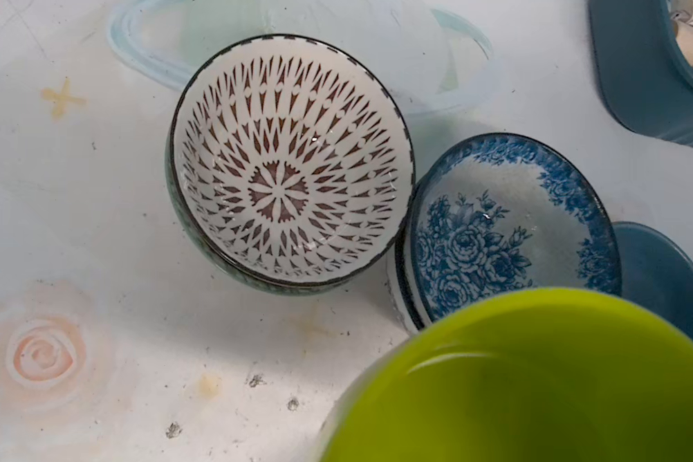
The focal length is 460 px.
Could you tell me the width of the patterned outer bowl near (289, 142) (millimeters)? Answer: 115mm
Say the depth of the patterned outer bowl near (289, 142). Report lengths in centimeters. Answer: 25.9cm
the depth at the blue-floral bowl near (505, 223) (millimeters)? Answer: 275mm
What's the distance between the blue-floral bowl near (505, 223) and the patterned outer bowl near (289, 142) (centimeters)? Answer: 13.6cm
